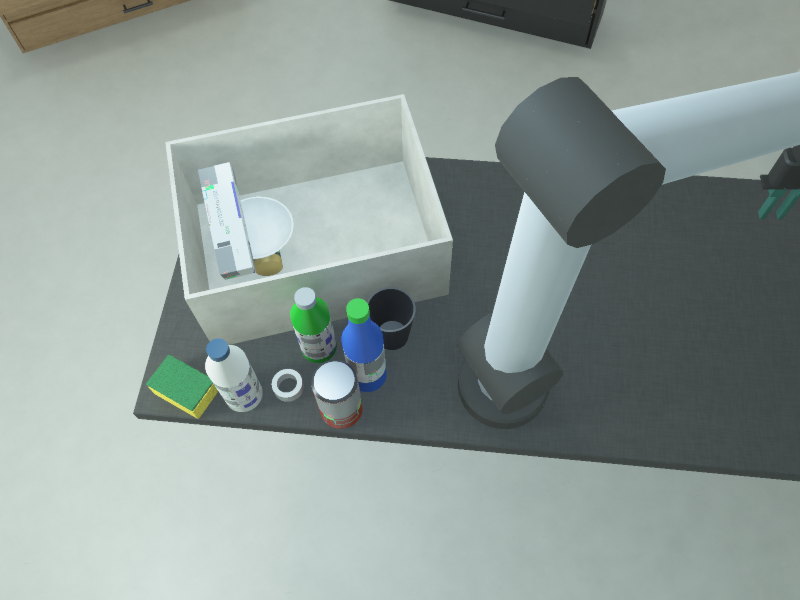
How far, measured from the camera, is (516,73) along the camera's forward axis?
2404mm

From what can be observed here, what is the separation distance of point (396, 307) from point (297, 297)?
196 millimetres

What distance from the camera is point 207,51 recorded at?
248.1cm

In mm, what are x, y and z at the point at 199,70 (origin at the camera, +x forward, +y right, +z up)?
(2441, -664, 760)

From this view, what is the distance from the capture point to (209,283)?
126.6 centimetres

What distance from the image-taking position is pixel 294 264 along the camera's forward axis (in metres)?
1.28

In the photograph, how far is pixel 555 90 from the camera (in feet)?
2.17

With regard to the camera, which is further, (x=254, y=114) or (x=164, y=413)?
(x=254, y=114)

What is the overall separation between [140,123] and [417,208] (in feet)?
4.53

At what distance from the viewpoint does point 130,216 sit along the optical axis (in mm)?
2170

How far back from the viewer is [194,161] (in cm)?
124.5

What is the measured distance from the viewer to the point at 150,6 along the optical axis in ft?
8.34

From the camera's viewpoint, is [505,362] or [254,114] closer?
[505,362]

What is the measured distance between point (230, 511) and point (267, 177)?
0.86 meters

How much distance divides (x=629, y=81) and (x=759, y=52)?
1.503 ft

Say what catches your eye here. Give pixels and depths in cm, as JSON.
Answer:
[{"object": "cup", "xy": [392, 315], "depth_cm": 121.0}, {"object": "bottle", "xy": [313, 326], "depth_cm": 108.4}]

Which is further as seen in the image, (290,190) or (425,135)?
(425,135)

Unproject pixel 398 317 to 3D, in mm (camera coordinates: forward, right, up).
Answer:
(1211, -2, -29)
